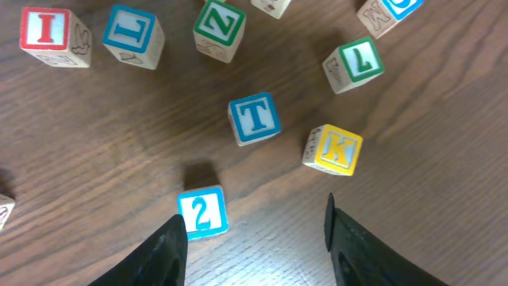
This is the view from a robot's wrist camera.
- gripper-frame in-plane gripper move to the block at (x=55, y=38) (cm): 13 left, 6 up
- the cube at (x=334, y=145) offset from the gripper tips along pointing direction (cm): 9
- the cube at (x=334, y=145) lateral offset from jaws (cm): 6 right
- fingertips to the block at (x=55, y=38) along approach axis (cm): 11
